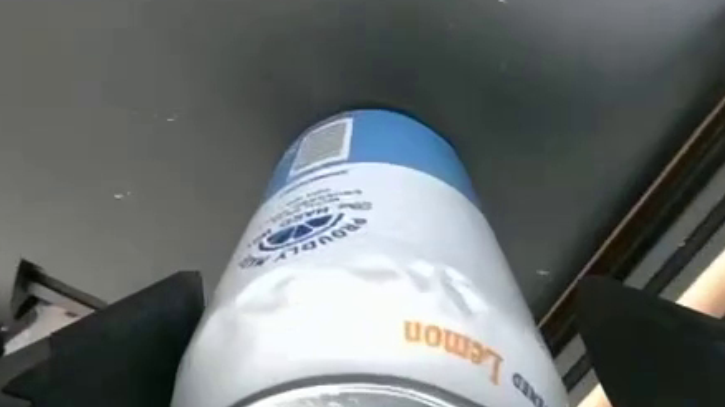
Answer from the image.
> How far does the lemon soda can at pixel 364,328 sit to either side of the jaws?
left by 0.7 centimetres
